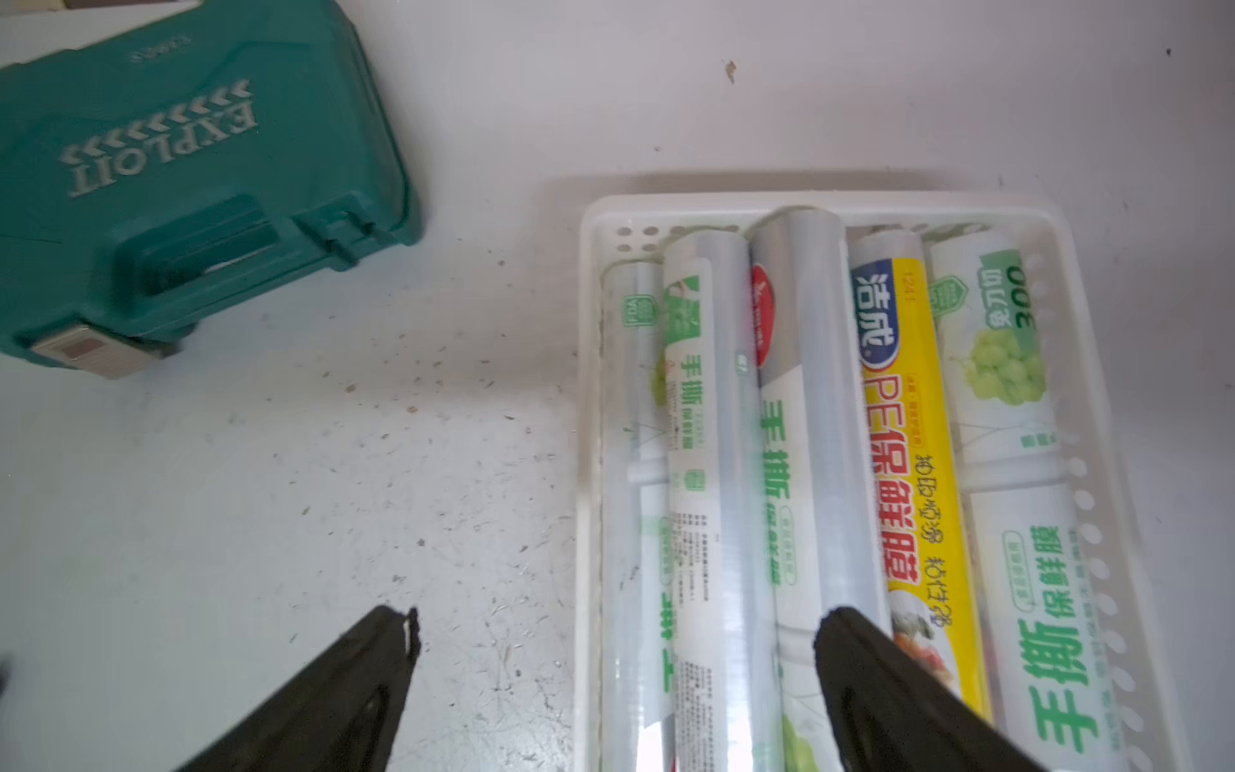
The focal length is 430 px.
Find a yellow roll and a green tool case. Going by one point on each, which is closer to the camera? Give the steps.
Yellow roll: pixel (915, 468), depth ≈ 20.1 cm
Green tool case: pixel (166, 201), depth ≈ 25.7 cm
Compare the depths: 20.1 < 25.7
Answer: yellow roll
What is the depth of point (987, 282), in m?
0.216
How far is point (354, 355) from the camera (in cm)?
29.5
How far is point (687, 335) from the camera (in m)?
0.214
